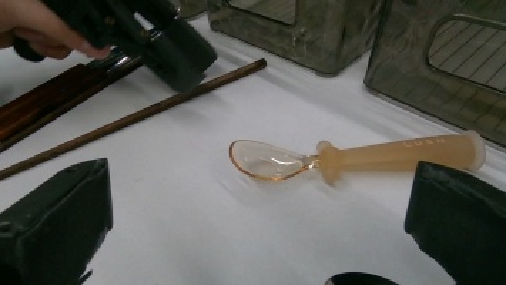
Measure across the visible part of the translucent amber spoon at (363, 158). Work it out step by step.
Real span ≈ 12.8 cm
Edge pixels: (234, 163), (484, 154)
Span in the image = √((484 − 234)² + (163 − 154)²) = 250 px
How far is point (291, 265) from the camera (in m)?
0.138
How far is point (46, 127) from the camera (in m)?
0.234
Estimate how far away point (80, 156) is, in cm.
20.8
